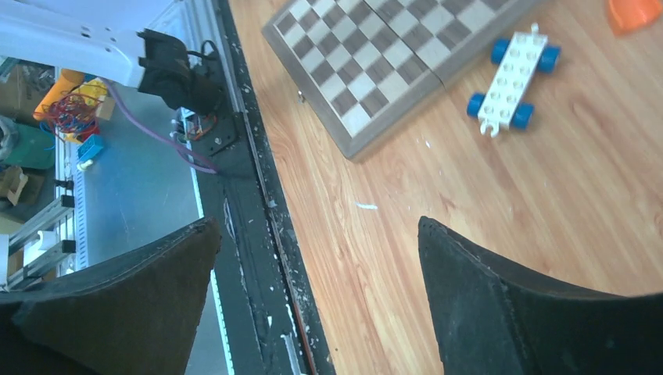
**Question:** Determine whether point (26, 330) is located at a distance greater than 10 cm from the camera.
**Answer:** no

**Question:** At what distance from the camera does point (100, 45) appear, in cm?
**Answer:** Looks like 42.1 cm.

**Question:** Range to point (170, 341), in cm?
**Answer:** I'd estimate 10.5 cm.

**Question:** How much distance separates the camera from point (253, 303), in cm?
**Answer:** That's 47.6 cm.

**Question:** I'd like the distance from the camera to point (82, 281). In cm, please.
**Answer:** Approximately 7.9 cm.

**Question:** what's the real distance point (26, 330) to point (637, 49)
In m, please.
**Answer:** About 0.462 m.

